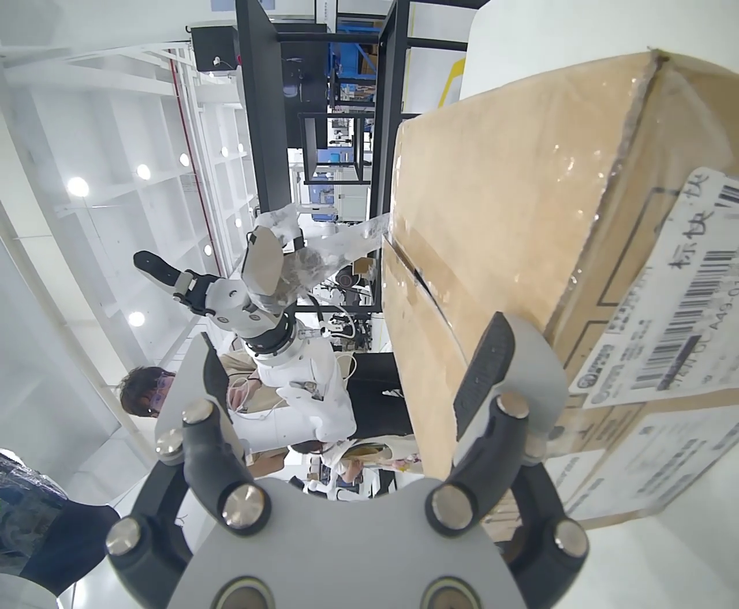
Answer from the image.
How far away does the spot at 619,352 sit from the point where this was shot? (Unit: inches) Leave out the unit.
3.7

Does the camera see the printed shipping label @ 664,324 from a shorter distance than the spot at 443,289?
yes

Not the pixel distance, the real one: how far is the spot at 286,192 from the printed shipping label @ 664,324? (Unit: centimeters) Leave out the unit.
98.6

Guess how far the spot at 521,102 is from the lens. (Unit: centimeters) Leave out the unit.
9.4

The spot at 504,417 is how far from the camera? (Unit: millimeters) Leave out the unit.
69

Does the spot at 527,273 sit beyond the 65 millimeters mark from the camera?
yes

